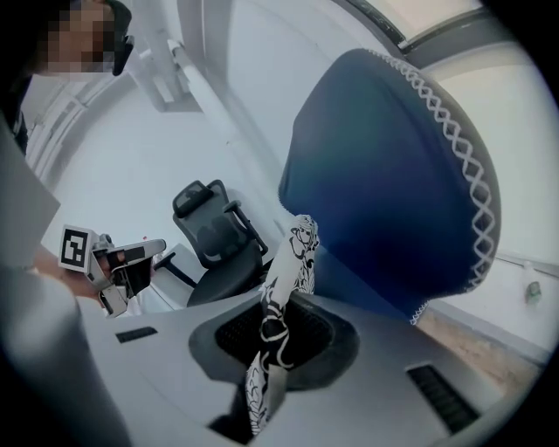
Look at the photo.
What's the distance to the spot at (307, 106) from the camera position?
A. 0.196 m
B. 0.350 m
A
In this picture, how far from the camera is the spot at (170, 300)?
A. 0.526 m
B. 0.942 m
A
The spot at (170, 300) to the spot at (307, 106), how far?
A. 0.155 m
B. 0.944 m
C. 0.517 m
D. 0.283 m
B
